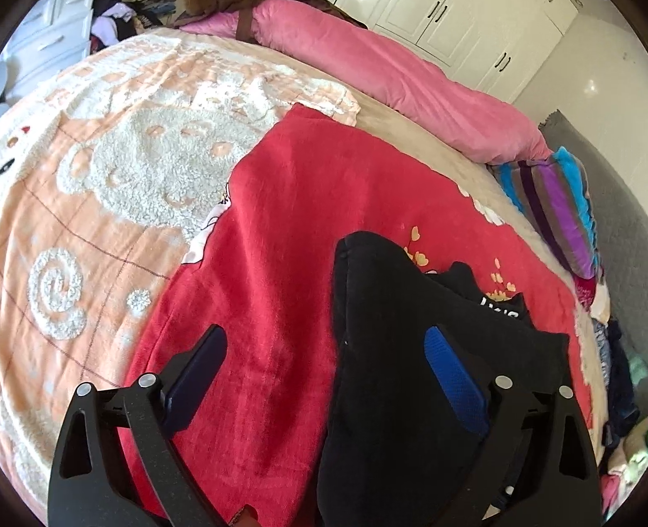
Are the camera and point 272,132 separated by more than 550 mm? no
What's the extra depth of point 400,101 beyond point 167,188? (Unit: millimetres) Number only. 329
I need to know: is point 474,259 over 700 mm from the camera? no
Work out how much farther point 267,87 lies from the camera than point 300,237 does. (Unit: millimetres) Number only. 153
